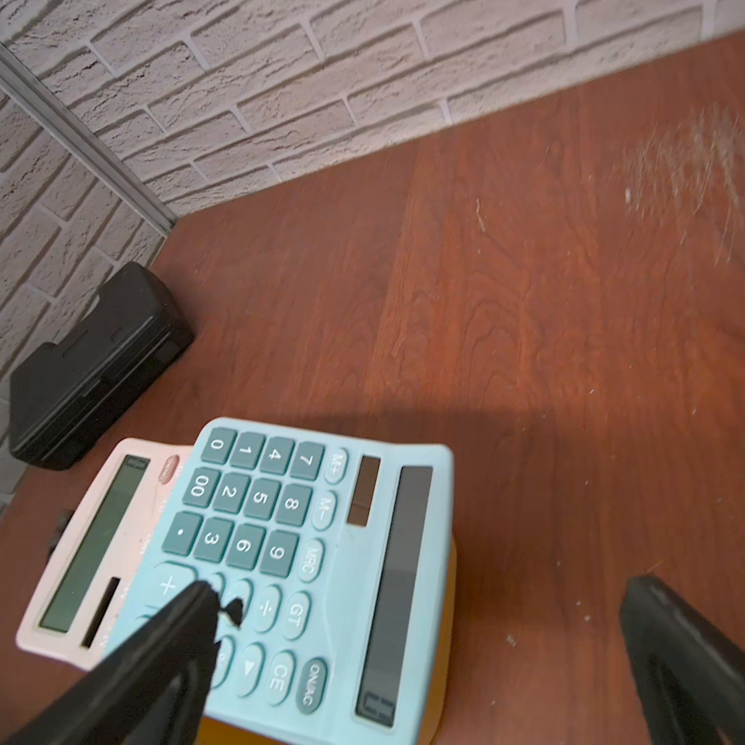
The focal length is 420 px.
Looking down the gripper's axis, how far ahead of the tips is the light blue calculator at column 307, row 518 in centimetres?
Around 9 cm
The light blue calculator at column 307, row 518, left or right of the fingertips, and how much in centimetres?
Left: 6 cm
